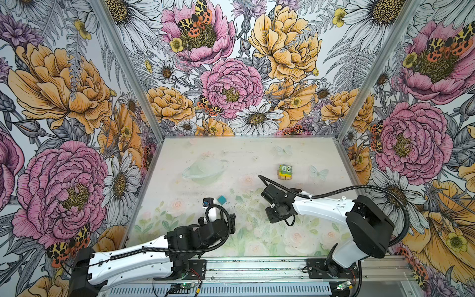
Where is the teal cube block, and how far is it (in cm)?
(222, 199), 93.4 cm
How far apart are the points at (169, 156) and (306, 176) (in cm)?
81.1
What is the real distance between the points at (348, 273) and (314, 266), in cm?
13.4
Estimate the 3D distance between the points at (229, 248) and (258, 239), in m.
0.13
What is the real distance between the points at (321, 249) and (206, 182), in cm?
63.0
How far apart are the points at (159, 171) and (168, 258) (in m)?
0.66
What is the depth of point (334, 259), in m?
0.64
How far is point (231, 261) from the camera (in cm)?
78.6
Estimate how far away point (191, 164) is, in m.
1.10
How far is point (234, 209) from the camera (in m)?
0.92
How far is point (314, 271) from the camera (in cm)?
75.0
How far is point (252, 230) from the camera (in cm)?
85.7
